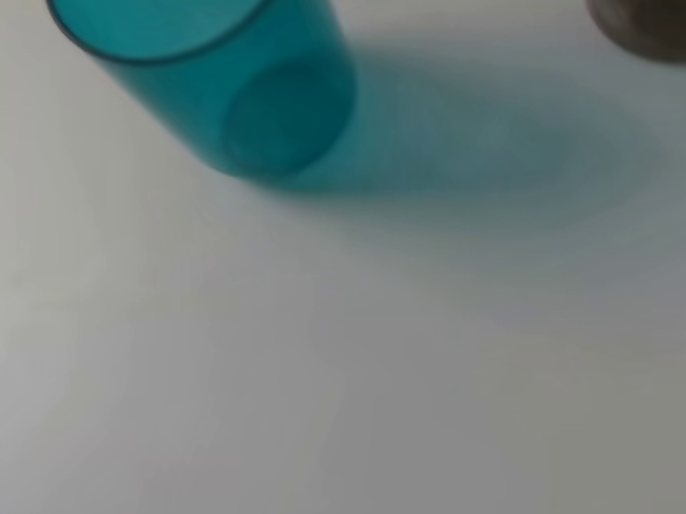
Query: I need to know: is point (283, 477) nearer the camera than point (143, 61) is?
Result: Nope
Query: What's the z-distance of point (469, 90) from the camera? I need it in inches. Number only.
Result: 13.3
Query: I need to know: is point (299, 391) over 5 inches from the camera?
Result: Yep
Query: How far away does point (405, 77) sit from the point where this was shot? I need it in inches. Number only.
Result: 13.6
